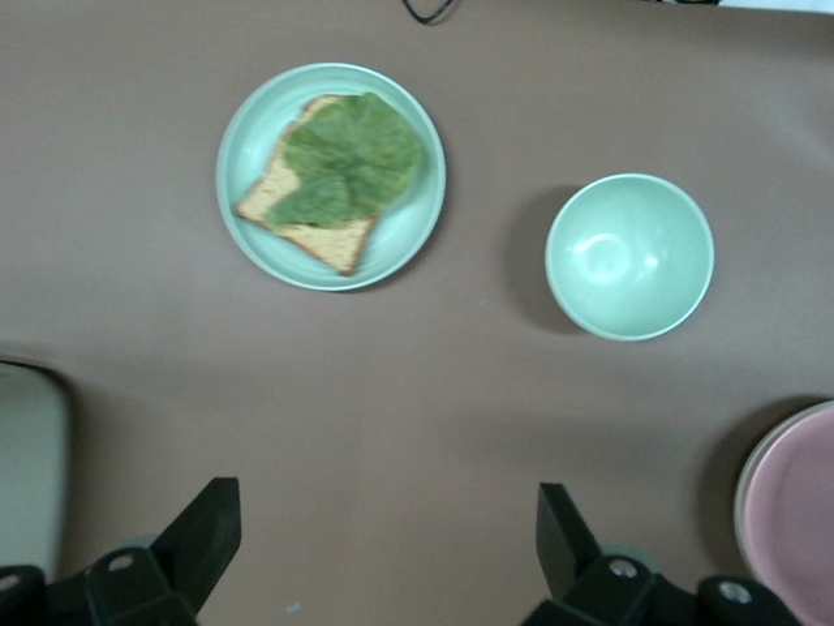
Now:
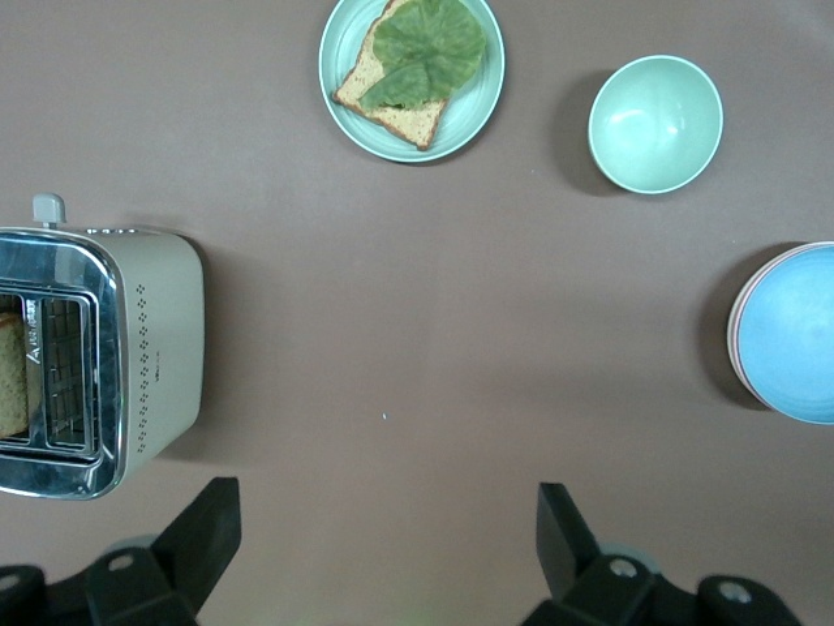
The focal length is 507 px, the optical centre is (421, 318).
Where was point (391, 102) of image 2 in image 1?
[303, 219]
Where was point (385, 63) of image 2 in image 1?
[299, 173]
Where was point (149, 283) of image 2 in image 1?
out of view
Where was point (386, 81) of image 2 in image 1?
[297, 195]
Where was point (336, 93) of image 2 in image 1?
[239, 206]
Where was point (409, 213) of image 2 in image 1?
[329, 350]
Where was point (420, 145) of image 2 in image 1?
[341, 270]
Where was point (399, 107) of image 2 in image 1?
[313, 225]
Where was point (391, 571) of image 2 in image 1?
out of view
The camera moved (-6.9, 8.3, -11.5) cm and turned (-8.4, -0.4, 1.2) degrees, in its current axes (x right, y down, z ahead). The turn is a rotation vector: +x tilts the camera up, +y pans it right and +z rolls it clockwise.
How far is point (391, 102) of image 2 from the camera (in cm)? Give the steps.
In image 1: (303, 219)
Lens distortion: small
With the camera's turn undone = (303, 219) rotated by (8.4, 0.4, -1.2) degrees = (299, 142)
Disparity in x = 299 - 391 = -92 px
Pixels from centre = 299 - 421 = -122 px
Depth = (focal length * move right - pixels from centre * move ahead) / disparity = (507 * (-6.9) - (-122) * (-11.5)) / (-92) = (-3498.3 - 1403) / (-92) = -4901.3 / (-92) = 53.3 cm
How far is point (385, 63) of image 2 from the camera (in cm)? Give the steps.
In image 1: (299, 173)
Lens distortion: small
With the camera's turn undone = (299, 173) rotated by (8.4, 0.4, -1.2) degrees = (292, 92)
Disparity in x = 292 - 385 = -93 px
Pixels from centre = 292 - 421 = -129 px
Depth = (focal length * move right - pixels from centre * move ahead) / disparity = (507 * (-6.9) - (-129) * (-11.5)) / (-93) = (-3498.3 - 1483.5) / (-93) = -4981.8 / (-93) = 53.6 cm
